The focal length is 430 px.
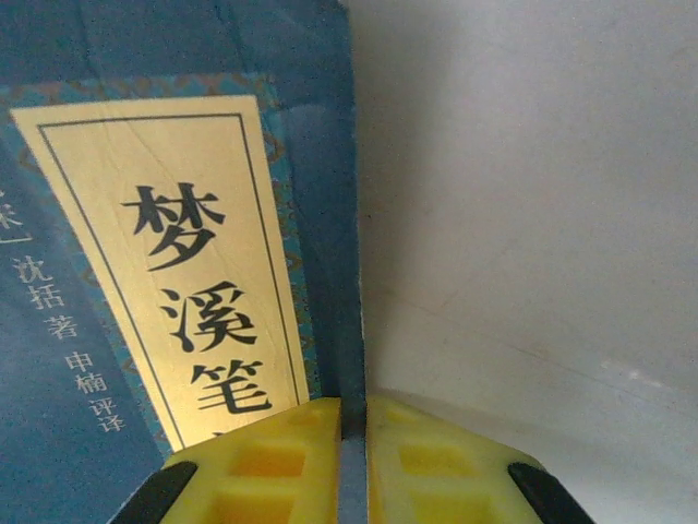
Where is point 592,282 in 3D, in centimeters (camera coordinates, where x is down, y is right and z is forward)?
(0.3, 3.8, 6.6)

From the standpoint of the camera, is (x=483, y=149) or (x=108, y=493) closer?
(x=483, y=149)

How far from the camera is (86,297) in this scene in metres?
0.073

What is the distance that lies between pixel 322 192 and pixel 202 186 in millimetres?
18

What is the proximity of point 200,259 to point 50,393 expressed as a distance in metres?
0.046

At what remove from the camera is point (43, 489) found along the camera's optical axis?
0.331ft

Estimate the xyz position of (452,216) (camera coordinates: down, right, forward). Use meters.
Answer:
(-0.007, 0.017, 0.071)

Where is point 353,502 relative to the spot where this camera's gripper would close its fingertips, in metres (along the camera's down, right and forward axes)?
(0.024, 0.000, 0.007)

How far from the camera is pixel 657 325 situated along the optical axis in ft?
0.210

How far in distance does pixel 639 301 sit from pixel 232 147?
2.55 inches

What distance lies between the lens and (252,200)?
0.219 feet

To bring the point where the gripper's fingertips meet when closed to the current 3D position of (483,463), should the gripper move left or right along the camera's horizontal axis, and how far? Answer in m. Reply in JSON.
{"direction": "right", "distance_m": 0.019}

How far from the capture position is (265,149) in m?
0.063

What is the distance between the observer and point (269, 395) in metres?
0.087

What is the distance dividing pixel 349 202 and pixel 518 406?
0.050 meters

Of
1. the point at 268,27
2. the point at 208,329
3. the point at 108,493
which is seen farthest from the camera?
the point at 108,493

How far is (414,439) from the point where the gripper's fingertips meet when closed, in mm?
25

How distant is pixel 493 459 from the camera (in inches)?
2.56

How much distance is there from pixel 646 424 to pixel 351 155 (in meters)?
0.066

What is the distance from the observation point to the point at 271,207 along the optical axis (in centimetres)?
6.8

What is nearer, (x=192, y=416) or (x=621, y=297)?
(x=621, y=297)

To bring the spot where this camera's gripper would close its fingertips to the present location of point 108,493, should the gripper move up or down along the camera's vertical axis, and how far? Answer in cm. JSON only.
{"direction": "down", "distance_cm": 2.2}

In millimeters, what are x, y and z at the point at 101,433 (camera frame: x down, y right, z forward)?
(37, -52, 91)

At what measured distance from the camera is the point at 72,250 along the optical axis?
0.069 metres

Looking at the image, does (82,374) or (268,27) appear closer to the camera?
(268,27)

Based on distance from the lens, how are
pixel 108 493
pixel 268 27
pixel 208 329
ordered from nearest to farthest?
pixel 268 27 → pixel 208 329 → pixel 108 493

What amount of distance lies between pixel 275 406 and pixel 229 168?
0.050 m
